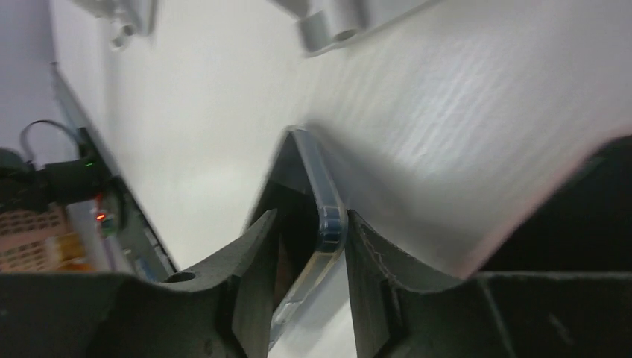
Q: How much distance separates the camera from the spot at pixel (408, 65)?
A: 122 mm
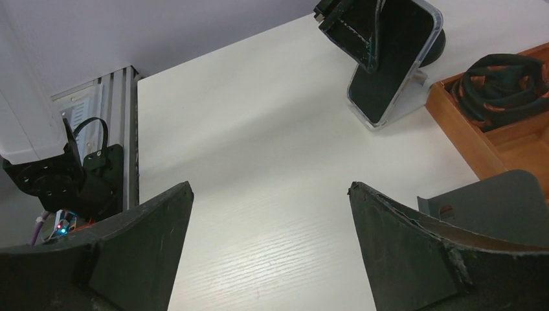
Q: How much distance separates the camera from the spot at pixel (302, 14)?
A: 611 mm
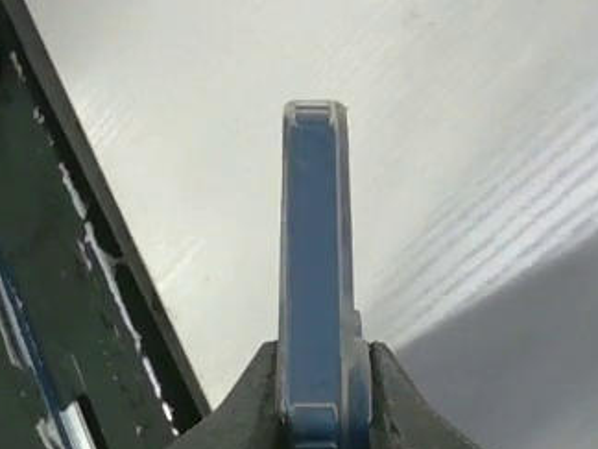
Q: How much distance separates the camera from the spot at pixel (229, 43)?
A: 294 mm
